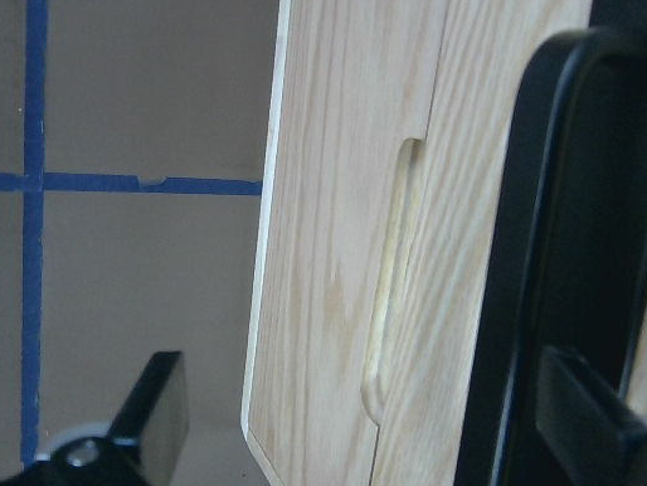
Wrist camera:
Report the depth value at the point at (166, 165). Estimated at 13.6 inches.
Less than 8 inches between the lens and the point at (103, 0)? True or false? false
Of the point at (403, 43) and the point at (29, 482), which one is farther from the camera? My answer is the point at (403, 43).
